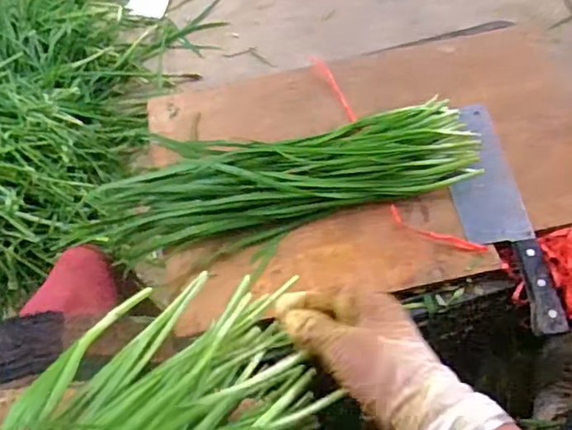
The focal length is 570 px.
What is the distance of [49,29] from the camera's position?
3.351ft

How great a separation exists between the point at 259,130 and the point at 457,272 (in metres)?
0.276

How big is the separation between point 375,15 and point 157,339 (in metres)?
0.900

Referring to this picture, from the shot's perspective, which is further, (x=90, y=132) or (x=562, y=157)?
(x=90, y=132)

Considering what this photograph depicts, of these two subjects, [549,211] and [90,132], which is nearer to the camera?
[549,211]

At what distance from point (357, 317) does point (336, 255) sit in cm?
20.6

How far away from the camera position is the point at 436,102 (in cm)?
64.9

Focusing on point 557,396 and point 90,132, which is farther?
point 90,132

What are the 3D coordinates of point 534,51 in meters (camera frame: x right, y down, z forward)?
(0.292, -0.192, 0.672)

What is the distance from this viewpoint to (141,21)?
113.9 cm

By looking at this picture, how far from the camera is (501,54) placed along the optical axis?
0.688 m

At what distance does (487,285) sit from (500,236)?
0.055 meters

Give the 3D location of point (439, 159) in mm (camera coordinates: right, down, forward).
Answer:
(163, -59, 607)

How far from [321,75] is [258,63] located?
42.8 cm

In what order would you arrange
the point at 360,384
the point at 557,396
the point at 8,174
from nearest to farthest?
the point at 360,384, the point at 557,396, the point at 8,174

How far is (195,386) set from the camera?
14.17 inches

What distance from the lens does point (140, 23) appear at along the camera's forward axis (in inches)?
44.75

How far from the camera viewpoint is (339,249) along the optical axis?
592 millimetres

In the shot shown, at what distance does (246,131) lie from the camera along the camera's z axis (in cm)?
67.3

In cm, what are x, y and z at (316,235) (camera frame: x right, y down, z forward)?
(3.2, 2.1, 60.2)

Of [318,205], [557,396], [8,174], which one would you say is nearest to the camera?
[318,205]

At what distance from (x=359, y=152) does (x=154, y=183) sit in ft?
0.732

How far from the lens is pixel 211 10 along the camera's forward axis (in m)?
1.159
